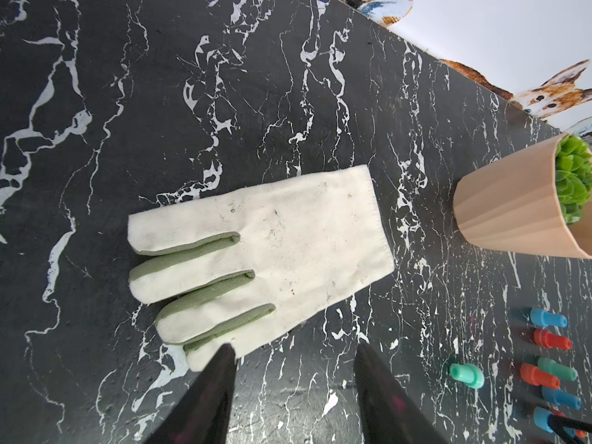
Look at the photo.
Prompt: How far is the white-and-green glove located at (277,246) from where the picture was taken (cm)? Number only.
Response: 24.2

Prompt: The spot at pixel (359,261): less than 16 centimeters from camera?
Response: no

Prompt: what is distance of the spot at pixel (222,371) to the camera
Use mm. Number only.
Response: 82

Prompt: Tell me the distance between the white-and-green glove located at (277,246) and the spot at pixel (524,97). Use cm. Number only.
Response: 62.8

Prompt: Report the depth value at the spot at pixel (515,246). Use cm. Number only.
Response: 31.1

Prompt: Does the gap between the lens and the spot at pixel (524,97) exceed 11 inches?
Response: yes

